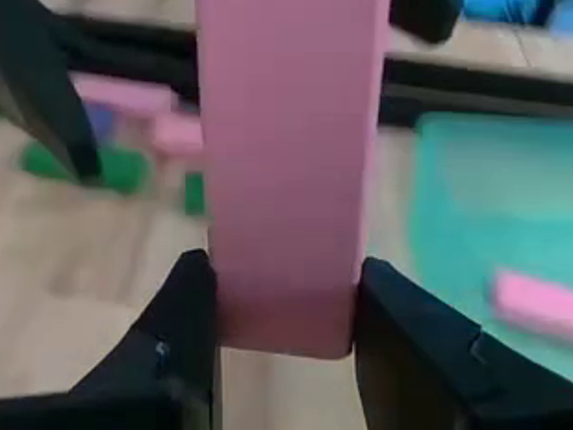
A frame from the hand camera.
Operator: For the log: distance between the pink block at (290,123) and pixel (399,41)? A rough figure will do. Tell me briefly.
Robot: Between the pink block at (290,123) and pixel (399,41), the distance is 18 inches.
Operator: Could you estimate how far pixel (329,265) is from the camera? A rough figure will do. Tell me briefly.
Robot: Pixel (329,265) appears at a camera distance of 4 inches.
